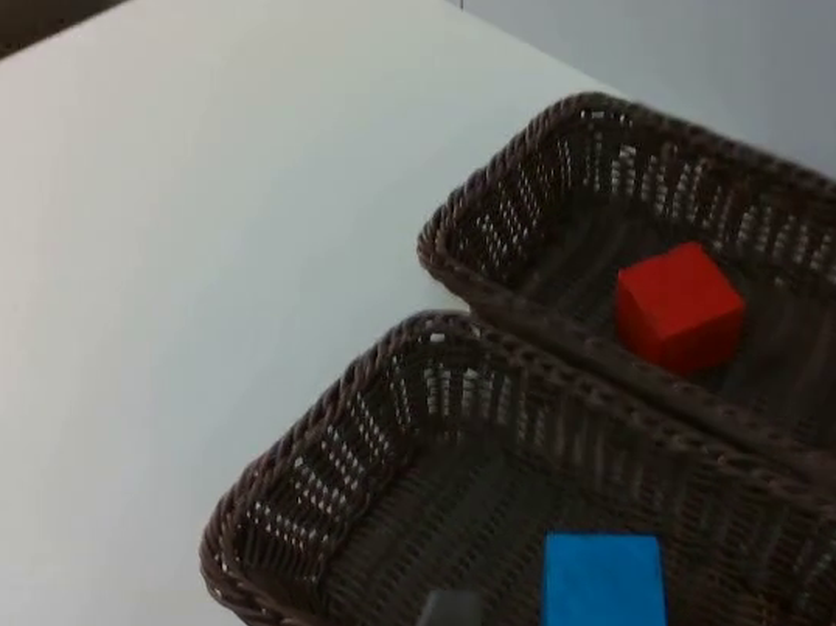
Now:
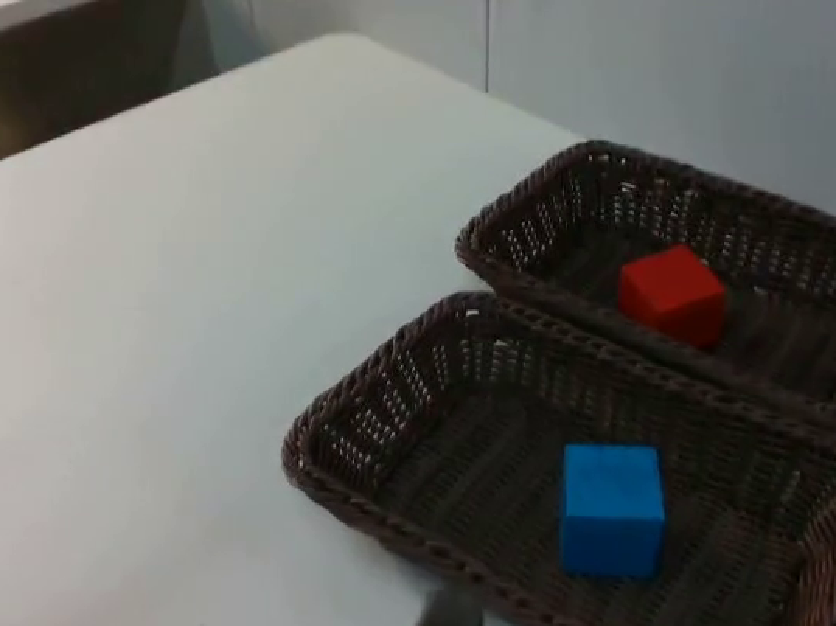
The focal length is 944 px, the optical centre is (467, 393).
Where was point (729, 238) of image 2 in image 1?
[748, 218]
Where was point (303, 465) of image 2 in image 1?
[226, 569]
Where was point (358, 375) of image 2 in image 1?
[296, 433]
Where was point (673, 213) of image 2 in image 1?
[681, 185]
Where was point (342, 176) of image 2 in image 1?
[289, 125]
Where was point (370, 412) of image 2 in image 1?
[314, 477]
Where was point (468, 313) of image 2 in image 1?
[432, 337]
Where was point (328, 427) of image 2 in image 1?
[260, 506]
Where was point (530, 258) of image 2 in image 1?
[510, 247]
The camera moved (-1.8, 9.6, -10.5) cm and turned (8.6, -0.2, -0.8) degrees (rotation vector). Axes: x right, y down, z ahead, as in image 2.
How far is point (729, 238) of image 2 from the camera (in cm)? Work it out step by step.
In image 1: (748, 218)
Lens distortion: small
Without the rotation = (748, 218) rotated by (-8.6, 0.2, 0.8) degrees = (748, 365)
Parallax in y = 365 − 238 = 127 px
Pixels from centre = 365 − 393 = -28 px
Depth = (focal length × move down − pixels from centre × move ahead) ÷ parallax = (944 × 9.6 − (-28) × (-10.5)) ÷ 127 = (9062.4 − 294) ÷ 127 = 8768.4 ÷ 127 = 69.0 cm
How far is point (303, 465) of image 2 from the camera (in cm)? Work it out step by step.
In image 1: (226, 569)
Lens distortion: small
Without the rotation = (226, 569) rotated by (-8.6, 0.2, 0.8) degrees = (216, 717)
Parallax in y = 717 − 465 = 252 px
Pixels from centre = 717 − 393 = 324 px
Depth = (focal length × move down − pixels from centre × move ahead) ÷ parallax = (944 × 9.6 − 324 × (-10.5)) ÷ 252 = (9062.4 − (-3402)) ÷ 252 = 12464.4 ÷ 252 = 49.5 cm
